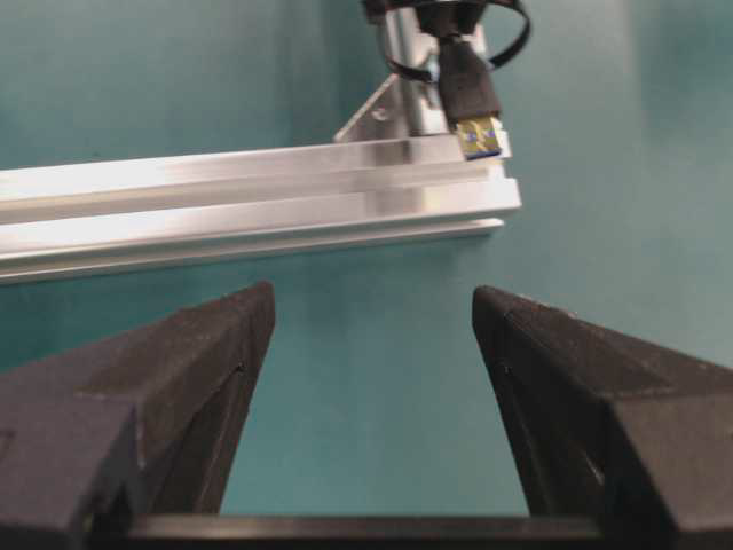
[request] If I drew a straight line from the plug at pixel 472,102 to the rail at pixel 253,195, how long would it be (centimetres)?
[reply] 8 cm
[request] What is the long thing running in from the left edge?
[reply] It is a silver metal rail with grooves along it.
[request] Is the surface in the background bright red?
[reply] No, the background surface is teal.
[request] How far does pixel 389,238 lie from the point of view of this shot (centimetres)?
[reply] 26 cm
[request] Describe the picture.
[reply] Two dark gripper fingers reach in from the bottom over a teal surface, with a silver metal frame above them and a black cable with a connector hanging at the top.
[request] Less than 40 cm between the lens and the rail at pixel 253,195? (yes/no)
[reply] yes
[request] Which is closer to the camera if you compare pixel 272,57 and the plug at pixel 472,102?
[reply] the plug at pixel 472,102
